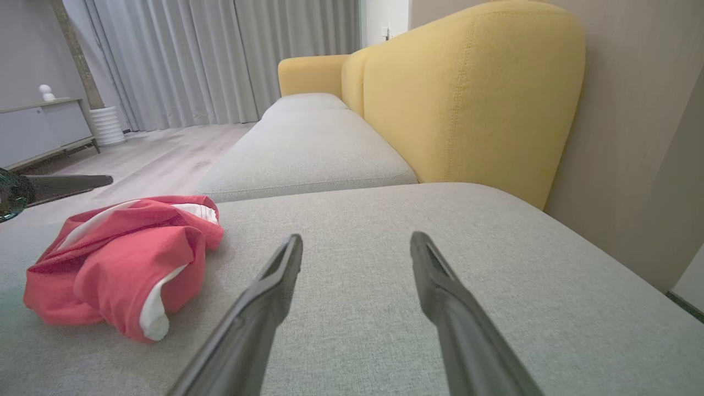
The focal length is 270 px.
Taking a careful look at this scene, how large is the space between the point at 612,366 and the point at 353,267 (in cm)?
22.0

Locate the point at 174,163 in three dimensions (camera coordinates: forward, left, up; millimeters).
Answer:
(2016, 1338, 427)

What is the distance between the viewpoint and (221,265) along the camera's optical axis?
28.7cm

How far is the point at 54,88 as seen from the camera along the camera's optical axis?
229.4 cm

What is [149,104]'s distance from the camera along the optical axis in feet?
10.666

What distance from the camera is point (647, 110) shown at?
0.454 m

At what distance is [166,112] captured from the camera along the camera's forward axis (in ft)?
10.915

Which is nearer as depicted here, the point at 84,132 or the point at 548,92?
the point at 548,92

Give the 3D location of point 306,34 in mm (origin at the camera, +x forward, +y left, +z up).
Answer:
(3185, 552, 2208)

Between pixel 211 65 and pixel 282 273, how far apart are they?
396.1 centimetres

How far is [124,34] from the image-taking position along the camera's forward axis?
289.6 centimetres

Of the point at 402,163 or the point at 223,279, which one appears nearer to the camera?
the point at 223,279

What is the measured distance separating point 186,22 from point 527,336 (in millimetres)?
4087

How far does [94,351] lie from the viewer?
0.671 feet

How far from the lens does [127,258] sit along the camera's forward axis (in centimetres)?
19.8

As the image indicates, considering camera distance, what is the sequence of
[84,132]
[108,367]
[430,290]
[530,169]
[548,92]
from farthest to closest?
[84,132] → [530,169] → [548,92] → [108,367] → [430,290]

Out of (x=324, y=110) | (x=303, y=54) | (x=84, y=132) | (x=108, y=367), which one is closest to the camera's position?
(x=108, y=367)

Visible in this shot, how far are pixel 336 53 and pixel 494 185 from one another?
11.041ft

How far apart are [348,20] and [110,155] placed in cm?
289.8

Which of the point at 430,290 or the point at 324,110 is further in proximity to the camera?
the point at 324,110

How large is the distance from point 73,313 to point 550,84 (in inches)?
30.80

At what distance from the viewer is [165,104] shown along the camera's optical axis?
328.0 cm

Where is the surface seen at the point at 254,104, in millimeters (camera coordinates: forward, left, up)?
(3431, 1242, 1466)
